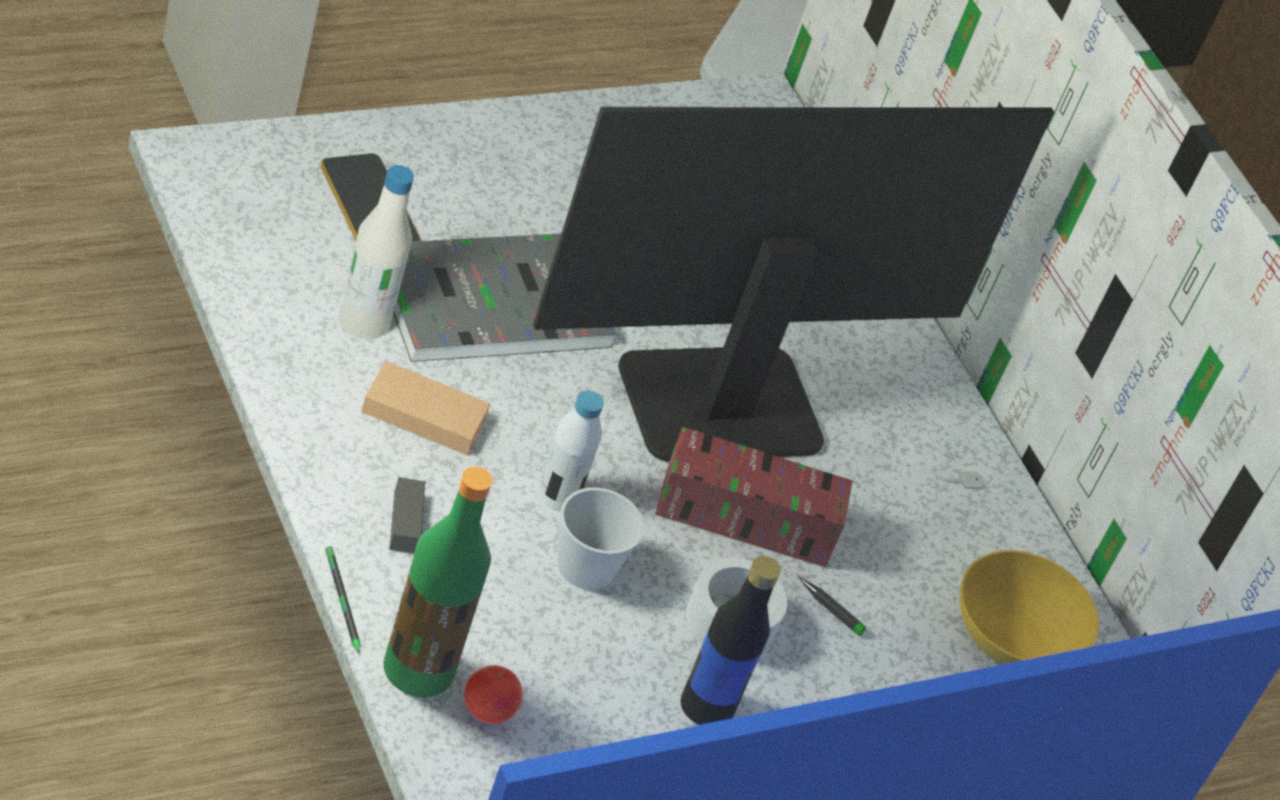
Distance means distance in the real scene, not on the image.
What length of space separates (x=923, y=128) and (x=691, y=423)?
1.509 feet

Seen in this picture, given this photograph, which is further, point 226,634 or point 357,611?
point 226,634

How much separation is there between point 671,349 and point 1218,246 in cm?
67.8

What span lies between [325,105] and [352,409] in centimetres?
146.1

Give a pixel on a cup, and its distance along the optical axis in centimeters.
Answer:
(596, 536), 312.2 centimeters

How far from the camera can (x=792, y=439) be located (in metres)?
3.309

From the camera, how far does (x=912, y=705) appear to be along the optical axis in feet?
9.055

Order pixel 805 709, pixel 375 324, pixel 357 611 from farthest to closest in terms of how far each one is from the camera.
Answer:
1. pixel 375 324
2. pixel 357 611
3. pixel 805 709

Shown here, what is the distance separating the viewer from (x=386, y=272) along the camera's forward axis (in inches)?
125.61

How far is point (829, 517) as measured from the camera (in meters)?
3.147

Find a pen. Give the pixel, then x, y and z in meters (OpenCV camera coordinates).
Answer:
(343, 597), at (-0.310, 0.207, 2.988)

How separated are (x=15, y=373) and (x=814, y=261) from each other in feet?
4.464

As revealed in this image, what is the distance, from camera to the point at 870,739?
2.779m

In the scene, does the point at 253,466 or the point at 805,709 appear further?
the point at 253,466

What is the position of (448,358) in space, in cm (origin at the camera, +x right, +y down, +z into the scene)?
(-22.0, -4.8, 327.5)

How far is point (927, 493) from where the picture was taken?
130.58 inches

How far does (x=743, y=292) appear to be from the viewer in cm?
318.5

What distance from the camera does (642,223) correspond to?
10.023 feet

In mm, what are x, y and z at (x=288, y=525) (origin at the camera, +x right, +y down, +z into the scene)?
(-377, 135, 3067)
